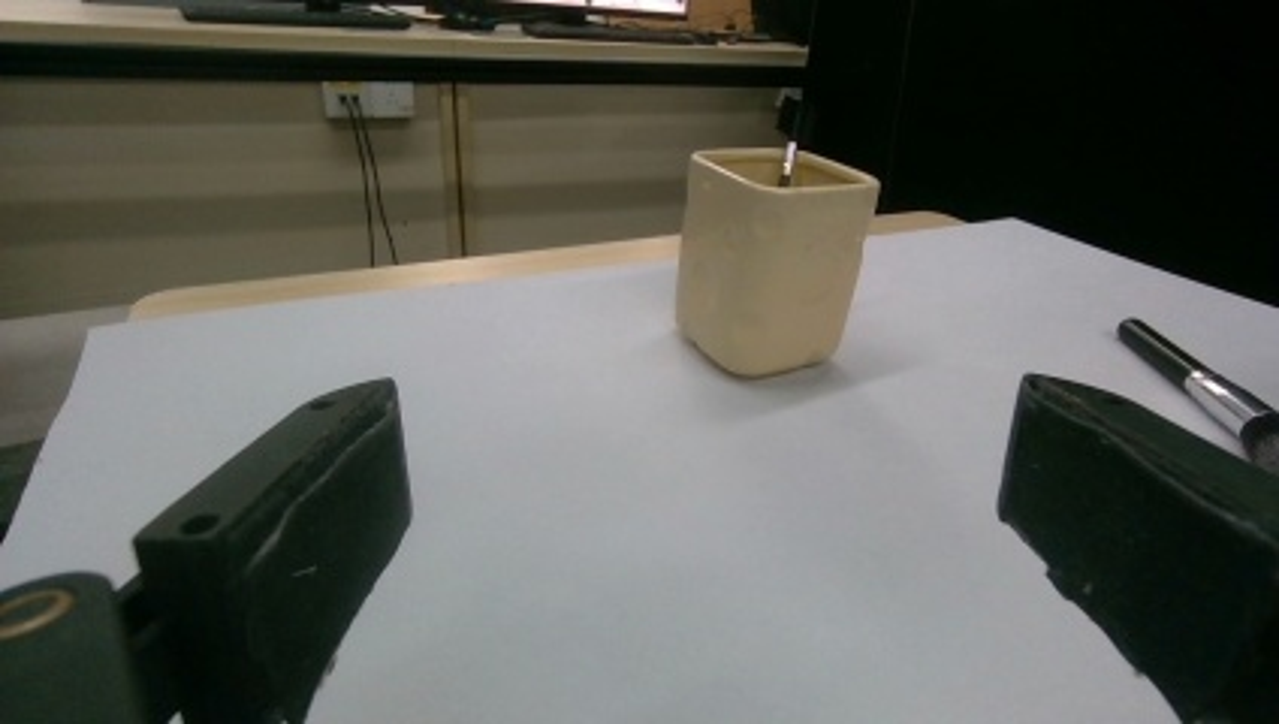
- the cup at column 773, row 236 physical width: 9.6cm
